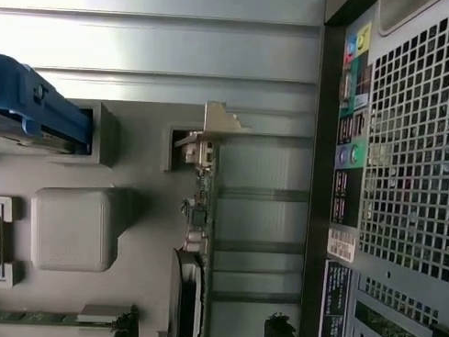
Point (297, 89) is 0.0 centimetres above the tabletop.
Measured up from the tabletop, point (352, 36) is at 2.7 centimetres.
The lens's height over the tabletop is 27.1 centimetres.
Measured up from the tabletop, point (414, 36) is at 9.0 centimetres.
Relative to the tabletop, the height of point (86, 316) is 3.0 centimetres.
